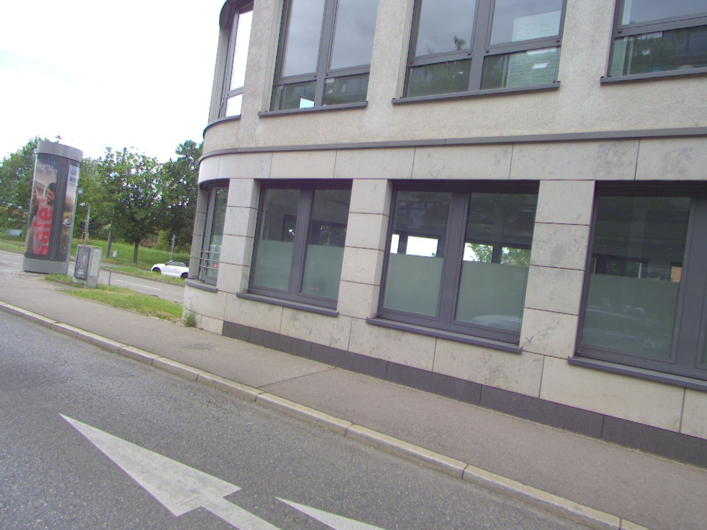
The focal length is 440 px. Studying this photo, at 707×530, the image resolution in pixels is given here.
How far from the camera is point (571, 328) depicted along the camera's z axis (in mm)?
4930

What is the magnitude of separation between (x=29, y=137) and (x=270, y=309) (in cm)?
6836

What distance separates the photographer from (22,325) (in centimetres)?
726

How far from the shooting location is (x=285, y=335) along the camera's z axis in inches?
280

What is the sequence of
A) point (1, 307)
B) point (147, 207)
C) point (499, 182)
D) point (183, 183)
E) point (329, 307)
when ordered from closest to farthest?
1. point (499, 182)
2. point (329, 307)
3. point (1, 307)
4. point (147, 207)
5. point (183, 183)

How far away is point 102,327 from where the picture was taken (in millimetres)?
7391

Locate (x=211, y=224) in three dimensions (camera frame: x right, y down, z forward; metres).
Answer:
(-2.85, -0.79, 8.88)

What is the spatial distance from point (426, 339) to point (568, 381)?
5.81 ft

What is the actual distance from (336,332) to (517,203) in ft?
12.7

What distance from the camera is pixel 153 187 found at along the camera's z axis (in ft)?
144

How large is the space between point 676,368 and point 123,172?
42.8 m

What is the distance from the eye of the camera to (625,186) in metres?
4.87

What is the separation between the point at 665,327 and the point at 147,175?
141 feet

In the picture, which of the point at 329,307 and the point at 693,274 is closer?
the point at 693,274

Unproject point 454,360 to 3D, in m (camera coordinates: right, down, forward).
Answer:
(1.32, 1.19, 5.61)

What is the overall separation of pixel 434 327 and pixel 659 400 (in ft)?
8.72

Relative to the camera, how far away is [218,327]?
26.2 feet

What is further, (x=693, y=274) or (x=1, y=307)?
(x=1, y=307)

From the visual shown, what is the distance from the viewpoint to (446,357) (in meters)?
5.66

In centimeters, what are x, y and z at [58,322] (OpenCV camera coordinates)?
(-499, 94, 751)

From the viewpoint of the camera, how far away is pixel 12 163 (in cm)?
5616

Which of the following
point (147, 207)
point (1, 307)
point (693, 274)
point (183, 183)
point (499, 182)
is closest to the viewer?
point (693, 274)

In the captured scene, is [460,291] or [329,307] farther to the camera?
[329,307]
